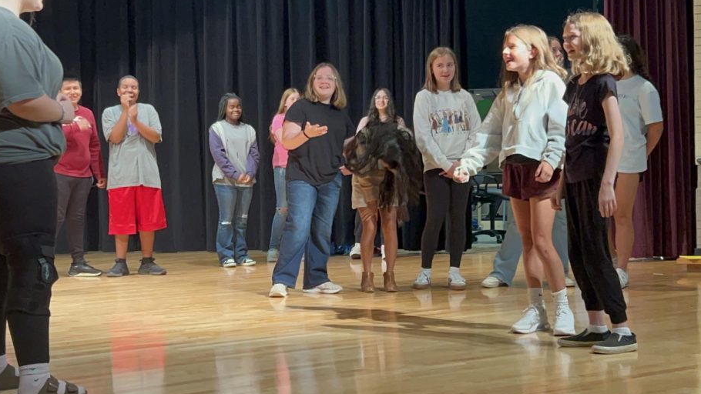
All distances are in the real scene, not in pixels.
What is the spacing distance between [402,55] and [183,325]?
18.6 feet

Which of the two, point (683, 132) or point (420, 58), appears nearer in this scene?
point (683, 132)

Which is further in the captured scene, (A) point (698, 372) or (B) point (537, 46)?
(B) point (537, 46)

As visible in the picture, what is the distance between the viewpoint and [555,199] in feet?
13.6

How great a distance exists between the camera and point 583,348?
405 cm

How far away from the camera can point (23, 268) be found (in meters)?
3.05

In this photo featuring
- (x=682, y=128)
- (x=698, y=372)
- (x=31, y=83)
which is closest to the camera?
(x=31, y=83)

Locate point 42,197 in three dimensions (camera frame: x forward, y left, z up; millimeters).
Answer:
(3062, 903, -1)

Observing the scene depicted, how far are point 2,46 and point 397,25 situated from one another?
736 centimetres

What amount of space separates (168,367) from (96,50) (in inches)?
279

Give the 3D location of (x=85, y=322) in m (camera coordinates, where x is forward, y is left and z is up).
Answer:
(5.11, 1.29, -0.61)

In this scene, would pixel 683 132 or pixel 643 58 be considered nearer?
pixel 643 58

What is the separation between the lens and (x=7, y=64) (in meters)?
2.94

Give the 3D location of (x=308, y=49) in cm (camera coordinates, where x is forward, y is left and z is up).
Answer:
(1016, 41, 142)

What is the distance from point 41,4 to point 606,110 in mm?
2015

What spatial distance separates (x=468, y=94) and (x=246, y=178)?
264 centimetres

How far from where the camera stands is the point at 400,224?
642 cm

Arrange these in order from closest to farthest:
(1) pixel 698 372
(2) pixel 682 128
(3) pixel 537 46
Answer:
(1) pixel 698 372 → (3) pixel 537 46 → (2) pixel 682 128

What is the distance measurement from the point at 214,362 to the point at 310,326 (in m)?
0.99

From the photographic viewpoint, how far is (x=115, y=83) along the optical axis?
10.4 m

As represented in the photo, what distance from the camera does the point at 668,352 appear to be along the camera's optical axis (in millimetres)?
3936

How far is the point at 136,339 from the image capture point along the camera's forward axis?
4.48m

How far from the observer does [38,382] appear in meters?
3.12
